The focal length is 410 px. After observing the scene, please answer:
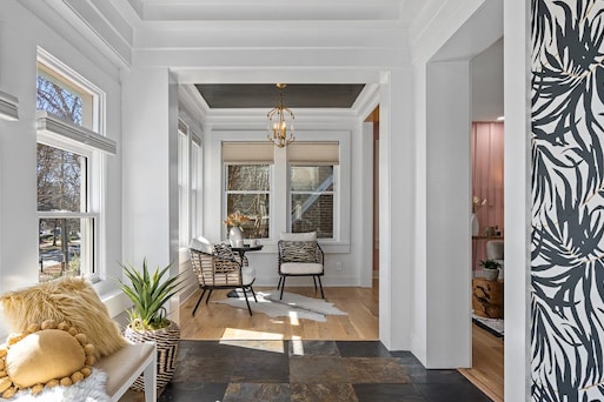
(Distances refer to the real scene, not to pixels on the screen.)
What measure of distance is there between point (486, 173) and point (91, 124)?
6.47 m

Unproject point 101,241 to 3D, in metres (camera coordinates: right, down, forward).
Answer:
(-1.53, 0.31, 3.08)

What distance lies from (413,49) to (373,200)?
10.7 feet

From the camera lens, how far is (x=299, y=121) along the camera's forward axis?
630cm

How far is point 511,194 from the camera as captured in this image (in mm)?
2010

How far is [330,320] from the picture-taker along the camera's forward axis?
4.50 m

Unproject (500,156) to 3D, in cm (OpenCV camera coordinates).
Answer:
(343, -76, 737)

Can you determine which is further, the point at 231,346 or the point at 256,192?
the point at 256,192

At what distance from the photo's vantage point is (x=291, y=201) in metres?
6.51

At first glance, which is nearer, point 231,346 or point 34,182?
point 34,182

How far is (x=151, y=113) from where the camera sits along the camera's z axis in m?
3.43

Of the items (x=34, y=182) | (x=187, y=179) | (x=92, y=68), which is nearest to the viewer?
(x=34, y=182)

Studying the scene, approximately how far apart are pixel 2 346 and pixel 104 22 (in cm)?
219

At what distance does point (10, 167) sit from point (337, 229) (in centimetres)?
499

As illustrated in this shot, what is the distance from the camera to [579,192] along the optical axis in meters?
1.58

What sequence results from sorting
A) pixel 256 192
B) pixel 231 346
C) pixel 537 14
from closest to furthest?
pixel 537 14 → pixel 231 346 → pixel 256 192

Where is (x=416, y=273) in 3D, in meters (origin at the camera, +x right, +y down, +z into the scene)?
(0.93, 0.59, 3.44)

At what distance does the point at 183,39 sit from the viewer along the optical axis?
343cm

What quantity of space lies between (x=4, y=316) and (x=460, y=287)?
2.91m

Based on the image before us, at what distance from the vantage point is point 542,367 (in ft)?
5.87

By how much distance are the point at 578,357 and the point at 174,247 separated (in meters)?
2.89

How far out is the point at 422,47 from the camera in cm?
328
